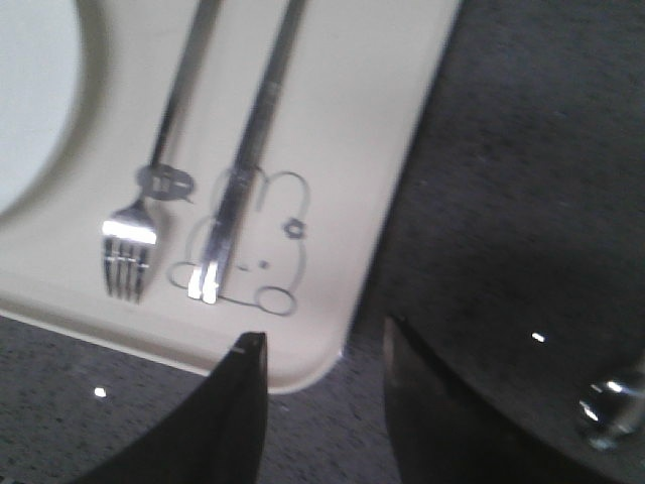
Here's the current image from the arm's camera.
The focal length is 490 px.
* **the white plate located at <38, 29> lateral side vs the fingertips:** left
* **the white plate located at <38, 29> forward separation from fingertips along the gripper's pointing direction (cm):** 18.0
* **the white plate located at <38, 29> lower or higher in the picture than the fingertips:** higher
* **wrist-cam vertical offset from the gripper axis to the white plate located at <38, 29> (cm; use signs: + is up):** 7.7
